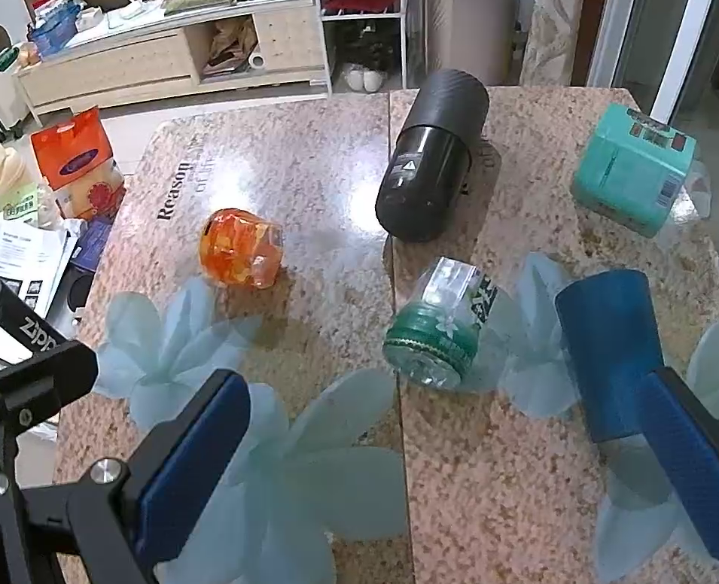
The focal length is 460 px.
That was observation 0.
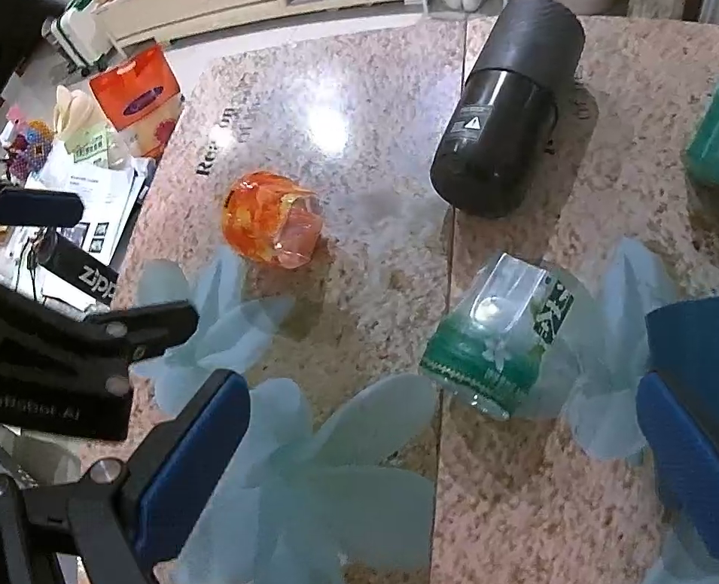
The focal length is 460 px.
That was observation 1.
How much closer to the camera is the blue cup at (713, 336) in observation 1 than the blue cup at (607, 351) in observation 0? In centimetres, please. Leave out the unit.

9.5

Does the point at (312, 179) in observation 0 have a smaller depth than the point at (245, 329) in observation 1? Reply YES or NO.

NO

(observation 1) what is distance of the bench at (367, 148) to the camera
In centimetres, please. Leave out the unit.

37.7

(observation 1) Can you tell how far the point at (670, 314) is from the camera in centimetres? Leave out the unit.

20.2

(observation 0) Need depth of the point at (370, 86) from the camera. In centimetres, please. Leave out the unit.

171.0

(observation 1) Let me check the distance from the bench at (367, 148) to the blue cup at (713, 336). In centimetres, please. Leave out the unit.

29.8

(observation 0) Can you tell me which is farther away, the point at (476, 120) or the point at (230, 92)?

point at (230, 92)

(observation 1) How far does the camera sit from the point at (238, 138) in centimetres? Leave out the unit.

43.4

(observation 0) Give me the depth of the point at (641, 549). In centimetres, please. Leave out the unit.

24.8

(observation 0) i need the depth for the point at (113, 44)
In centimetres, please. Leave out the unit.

160.2

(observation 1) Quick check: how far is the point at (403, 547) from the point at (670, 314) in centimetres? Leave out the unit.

20.9

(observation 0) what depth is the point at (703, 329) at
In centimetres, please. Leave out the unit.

32.3

